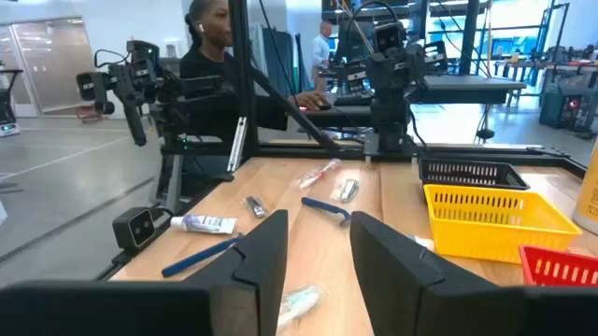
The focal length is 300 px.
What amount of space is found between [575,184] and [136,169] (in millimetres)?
3368

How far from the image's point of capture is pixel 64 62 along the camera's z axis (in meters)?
4.214

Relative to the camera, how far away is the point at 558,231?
33.0cm

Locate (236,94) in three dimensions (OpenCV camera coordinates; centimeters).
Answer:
(-15.4, -19.4, 76.8)

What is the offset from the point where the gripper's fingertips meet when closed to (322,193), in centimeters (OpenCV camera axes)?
(3.8, 2.5, 47.6)

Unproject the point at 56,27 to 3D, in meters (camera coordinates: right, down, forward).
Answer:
(-3.280, -1.958, 4.086)

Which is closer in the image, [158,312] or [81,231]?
[158,312]

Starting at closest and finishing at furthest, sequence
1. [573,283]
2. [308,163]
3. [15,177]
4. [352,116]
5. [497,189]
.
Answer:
1. [573,283]
2. [497,189]
3. [308,163]
4. [352,116]
5. [15,177]

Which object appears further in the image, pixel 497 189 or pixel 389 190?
pixel 389 190

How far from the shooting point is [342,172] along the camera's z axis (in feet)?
2.264

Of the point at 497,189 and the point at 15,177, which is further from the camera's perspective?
the point at 15,177

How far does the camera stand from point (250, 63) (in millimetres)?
742

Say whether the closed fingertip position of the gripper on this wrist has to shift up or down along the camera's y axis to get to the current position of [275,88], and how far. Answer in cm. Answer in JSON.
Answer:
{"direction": "up", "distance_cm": 22.4}

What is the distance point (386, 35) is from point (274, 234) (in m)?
0.579

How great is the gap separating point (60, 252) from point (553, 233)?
2362mm

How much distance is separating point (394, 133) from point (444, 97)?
410 mm

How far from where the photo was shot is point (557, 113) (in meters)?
3.615

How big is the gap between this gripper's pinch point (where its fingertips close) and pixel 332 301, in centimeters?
24.9

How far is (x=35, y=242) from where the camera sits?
1.968 m

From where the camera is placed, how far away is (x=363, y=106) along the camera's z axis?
1.102m

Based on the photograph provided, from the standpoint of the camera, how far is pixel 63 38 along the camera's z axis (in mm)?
4140

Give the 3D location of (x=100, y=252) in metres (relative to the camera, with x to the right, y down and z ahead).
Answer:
(-1.207, 0.498, 1.840)

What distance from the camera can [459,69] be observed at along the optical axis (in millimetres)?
1417

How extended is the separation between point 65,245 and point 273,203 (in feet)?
6.712

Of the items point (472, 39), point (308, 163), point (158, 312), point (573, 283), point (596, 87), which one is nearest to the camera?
point (158, 312)

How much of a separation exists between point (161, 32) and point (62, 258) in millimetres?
3434

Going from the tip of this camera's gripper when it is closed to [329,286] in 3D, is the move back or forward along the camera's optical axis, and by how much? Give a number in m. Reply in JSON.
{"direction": "forward", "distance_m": 0.239}
